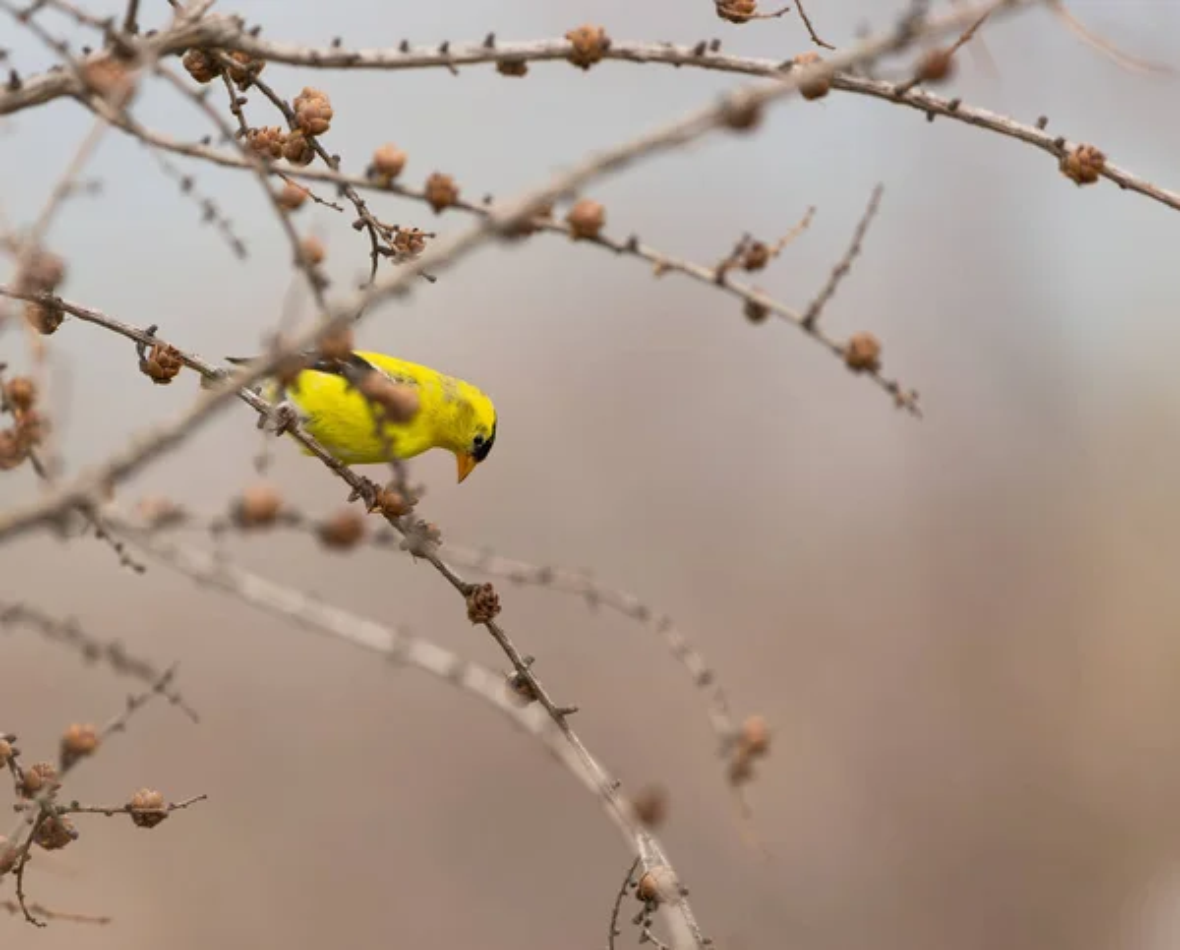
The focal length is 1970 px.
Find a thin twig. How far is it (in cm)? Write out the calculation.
Pixel: (844, 260)
Endpoints: (807, 327), (884, 185)
Apparent size = √((884 − 807)² + (327 − 185)²) = 162 px
True size ≈ 6.3 cm
Distance = focal length × true size / apparent size = 1970 × 6.3 / 162 = 76.6 cm
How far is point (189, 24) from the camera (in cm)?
80.2
